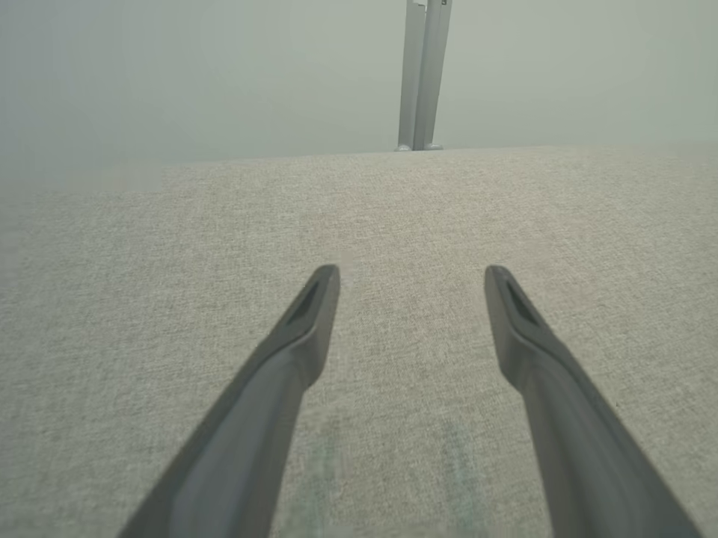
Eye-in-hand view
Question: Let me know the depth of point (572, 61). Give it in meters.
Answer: 0.629 meters

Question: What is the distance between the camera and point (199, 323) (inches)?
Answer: 7.3 inches

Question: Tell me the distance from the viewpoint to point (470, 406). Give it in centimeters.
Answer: 15.2 centimeters

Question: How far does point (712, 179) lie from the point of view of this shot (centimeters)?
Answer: 32.0 centimeters

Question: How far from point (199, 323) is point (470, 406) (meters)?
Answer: 0.132 meters

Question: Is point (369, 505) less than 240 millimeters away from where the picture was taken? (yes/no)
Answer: yes

